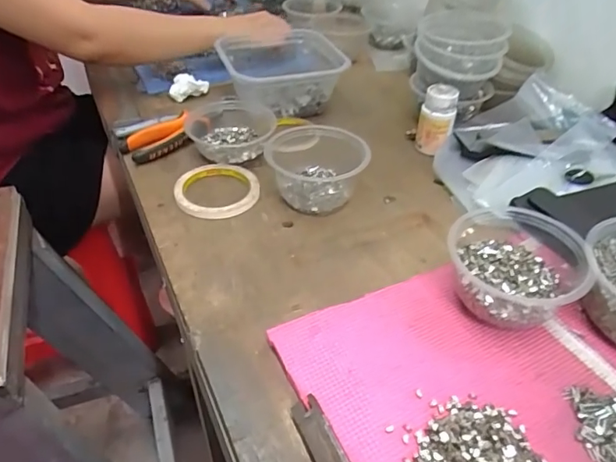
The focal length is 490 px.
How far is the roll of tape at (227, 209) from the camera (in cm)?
57.3
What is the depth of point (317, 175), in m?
0.538
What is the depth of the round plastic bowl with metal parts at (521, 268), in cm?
43.0
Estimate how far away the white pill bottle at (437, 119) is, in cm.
63.7
